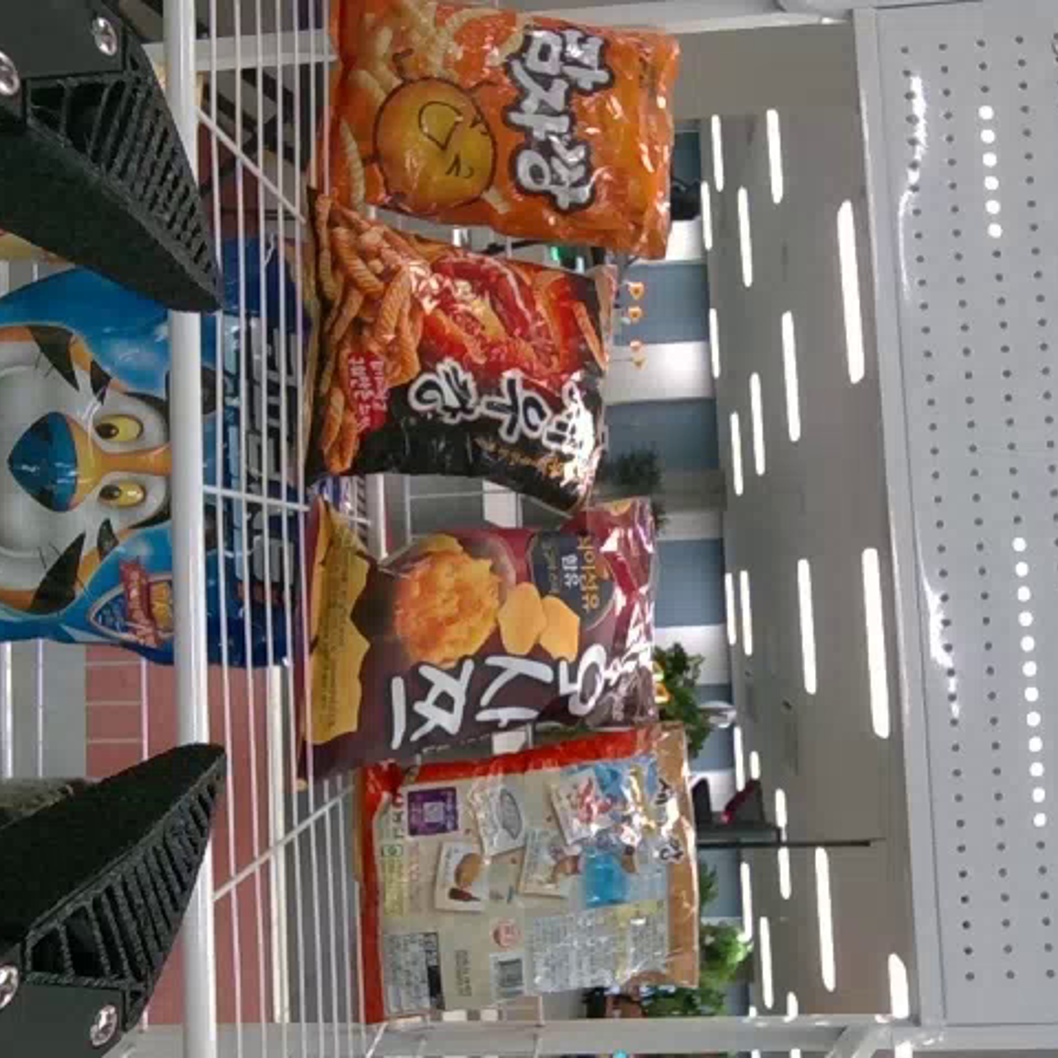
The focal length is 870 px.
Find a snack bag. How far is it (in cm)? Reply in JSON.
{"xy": [512, 122], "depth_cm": 53.7}
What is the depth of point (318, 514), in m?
0.478
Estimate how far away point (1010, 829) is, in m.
0.552
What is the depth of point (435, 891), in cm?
51.1
